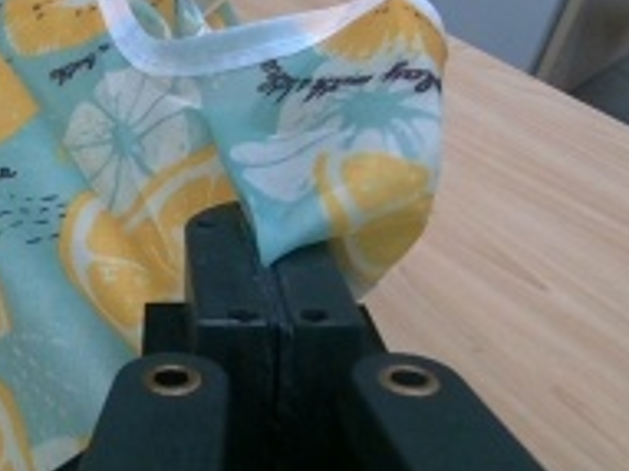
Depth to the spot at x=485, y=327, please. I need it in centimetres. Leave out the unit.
36.7
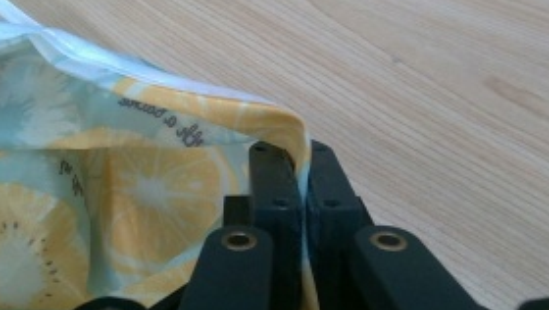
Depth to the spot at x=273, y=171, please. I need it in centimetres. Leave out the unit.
9.3
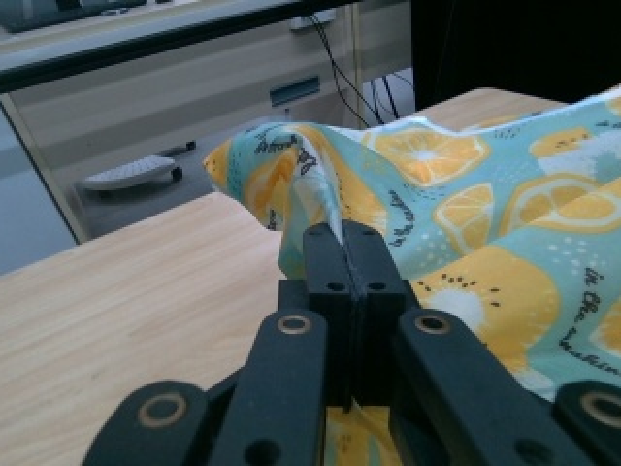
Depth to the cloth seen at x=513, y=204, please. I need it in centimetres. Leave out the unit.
14.2
